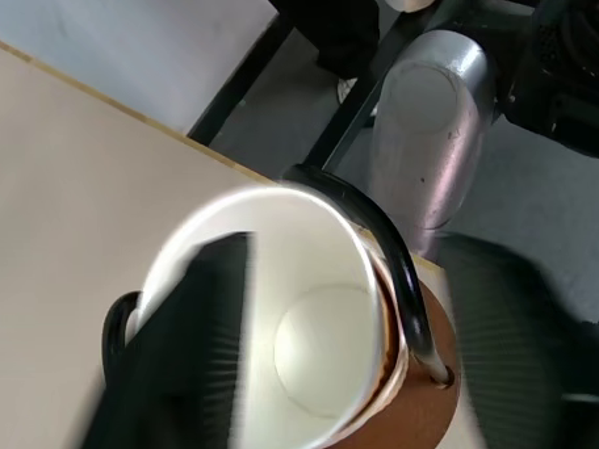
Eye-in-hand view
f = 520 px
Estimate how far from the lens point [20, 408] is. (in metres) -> 0.278 metres.
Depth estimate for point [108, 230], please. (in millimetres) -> I'd say 303 millimetres.
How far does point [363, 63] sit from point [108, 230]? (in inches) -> Somewhere around 31.9 inches.
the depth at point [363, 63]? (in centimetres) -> Depth: 100.7 centimetres.
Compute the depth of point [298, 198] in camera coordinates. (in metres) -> Its depth is about 0.146 metres.
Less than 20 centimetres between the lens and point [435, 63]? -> No.
